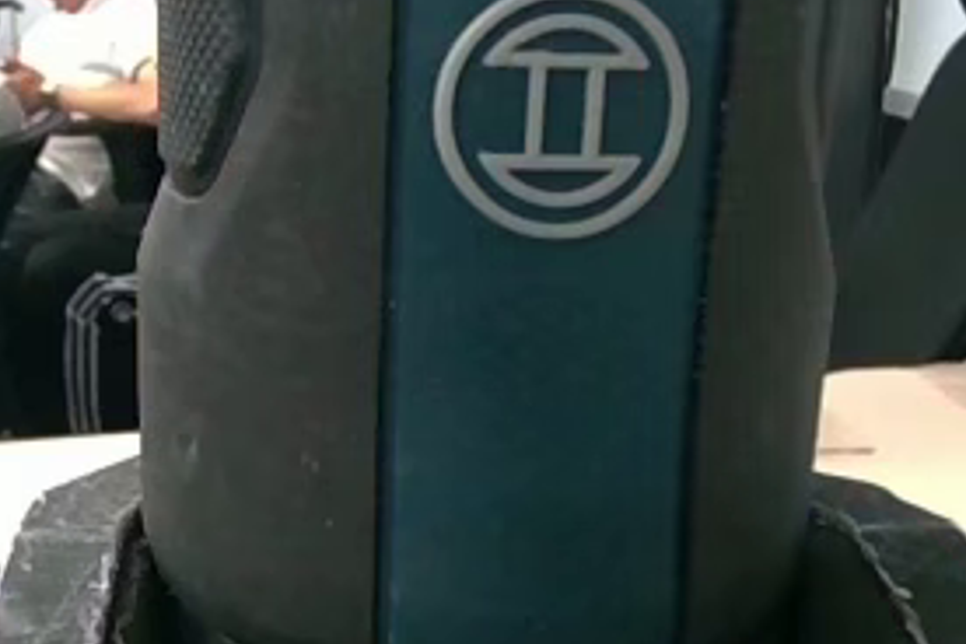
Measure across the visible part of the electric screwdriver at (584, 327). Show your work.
Real span ≈ 3.5 cm
Edge pixels: (143, 317), (826, 333)
Span in pixels = √((826 − 143)² + (333 − 317)²) = 683 px
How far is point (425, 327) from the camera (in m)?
0.06
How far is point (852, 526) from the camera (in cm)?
7.5
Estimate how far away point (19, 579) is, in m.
0.07
